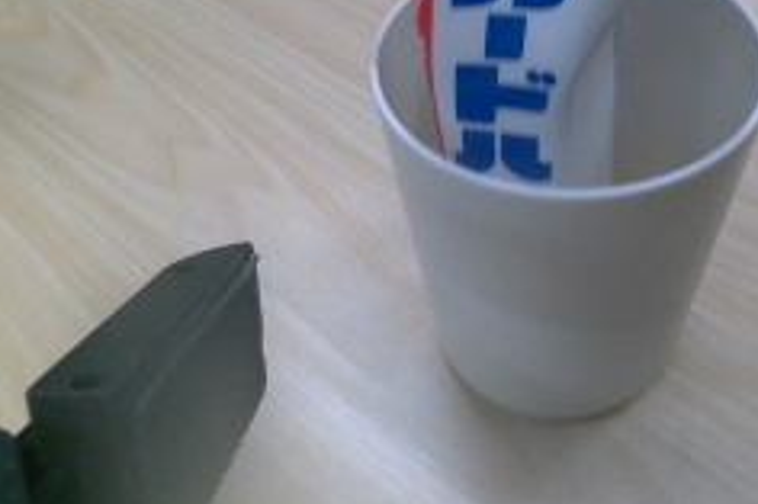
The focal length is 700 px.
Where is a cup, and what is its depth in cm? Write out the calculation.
Location: (560, 268)
Edges: (409, 221), (739, 172)
Span in pixels = sqrt((739 - 409)**2 + (221 - 172)**2) = 334 px
Actual span ~ 6.4 cm
Depth = focal length * actual span / span in pixels = 700 * 6.4 / 334 = 13.4 cm
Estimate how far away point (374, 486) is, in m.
0.182
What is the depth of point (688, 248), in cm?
13.3
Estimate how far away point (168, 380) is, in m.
0.068
